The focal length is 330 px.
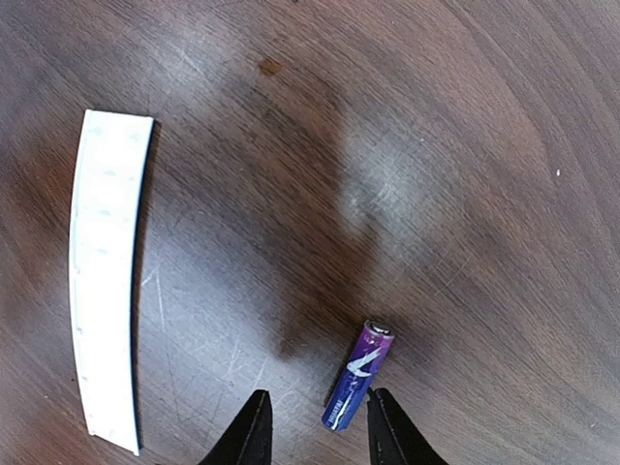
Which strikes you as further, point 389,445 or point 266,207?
point 266,207

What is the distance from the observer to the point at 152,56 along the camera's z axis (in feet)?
0.293

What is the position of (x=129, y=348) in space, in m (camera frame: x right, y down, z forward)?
(-0.071, 0.045, 0.107)

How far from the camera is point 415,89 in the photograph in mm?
91

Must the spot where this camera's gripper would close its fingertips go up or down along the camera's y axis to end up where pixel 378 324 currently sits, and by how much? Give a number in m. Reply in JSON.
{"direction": "up", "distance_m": 0.024}

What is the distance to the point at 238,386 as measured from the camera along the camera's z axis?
110mm

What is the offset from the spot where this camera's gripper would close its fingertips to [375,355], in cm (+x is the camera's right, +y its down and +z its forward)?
(1.7, -1.6, 0.3)

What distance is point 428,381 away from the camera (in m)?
0.109

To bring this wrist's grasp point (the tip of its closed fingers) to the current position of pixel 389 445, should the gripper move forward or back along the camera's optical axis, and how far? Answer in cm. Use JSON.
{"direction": "back", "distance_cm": 2.6}

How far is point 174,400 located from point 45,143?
0.375 feet

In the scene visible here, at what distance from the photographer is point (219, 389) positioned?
0.110 metres

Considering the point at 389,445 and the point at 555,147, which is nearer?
the point at 389,445

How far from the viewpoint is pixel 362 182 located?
0.315 ft

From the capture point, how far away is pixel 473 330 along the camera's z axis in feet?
0.343

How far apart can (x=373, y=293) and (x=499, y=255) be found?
4.6 centimetres

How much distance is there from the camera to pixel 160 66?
90mm

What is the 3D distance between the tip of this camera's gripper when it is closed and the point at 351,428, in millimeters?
34

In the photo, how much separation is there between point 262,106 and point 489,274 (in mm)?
92

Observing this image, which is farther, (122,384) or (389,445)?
(122,384)

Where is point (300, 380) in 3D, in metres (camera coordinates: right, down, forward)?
(-0.005, 0.053, 0.109)

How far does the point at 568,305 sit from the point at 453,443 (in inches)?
3.01

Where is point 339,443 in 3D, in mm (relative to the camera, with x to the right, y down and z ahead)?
(10, 87, 115)

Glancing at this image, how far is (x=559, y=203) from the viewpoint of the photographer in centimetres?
9.6
